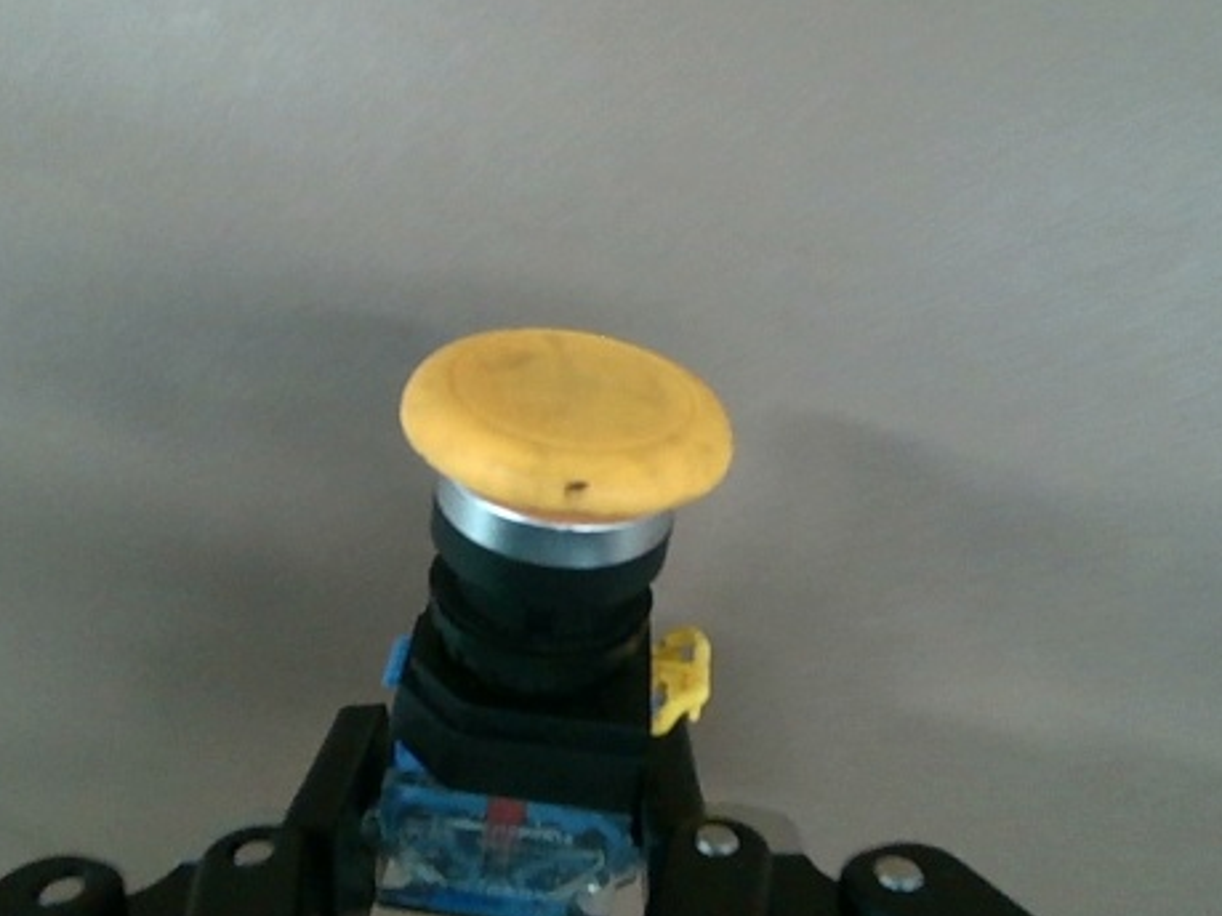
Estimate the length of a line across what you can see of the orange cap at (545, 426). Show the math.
True size ≈ 4.1 cm
Edges: (403, 426), (730, 426)
Apparent size = 730 − 403 = 327 px
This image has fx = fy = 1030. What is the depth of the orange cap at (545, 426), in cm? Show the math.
Depth = focal length × true size ÷ apparent size = 1030 × 4.1 ÷ 327 = 12.9 cm
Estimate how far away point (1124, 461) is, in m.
0.195
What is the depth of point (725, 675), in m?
0.213
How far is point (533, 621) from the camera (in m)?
0.126
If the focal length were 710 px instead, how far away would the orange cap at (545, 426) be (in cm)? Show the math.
Depth = focal length × true size ÷ apparent size = 710 × 4.1 ÷ 327 = 8.9 cm
